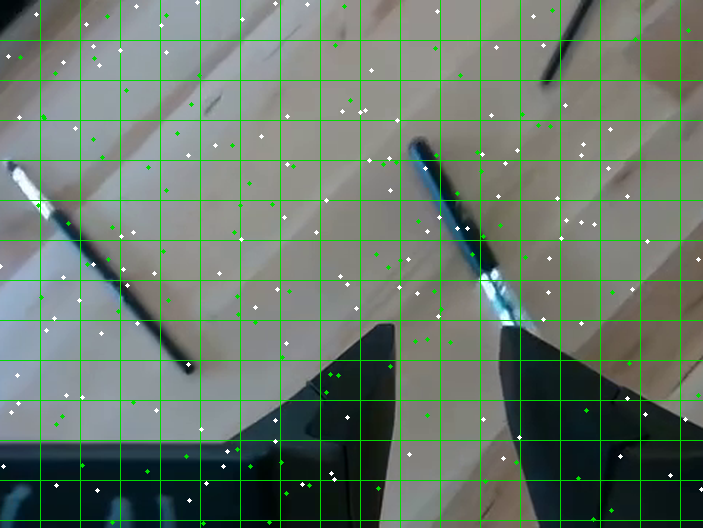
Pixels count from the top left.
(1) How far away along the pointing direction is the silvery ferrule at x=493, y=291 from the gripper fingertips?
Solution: approx. 0.108m
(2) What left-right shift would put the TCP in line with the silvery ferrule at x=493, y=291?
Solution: right 0.028m
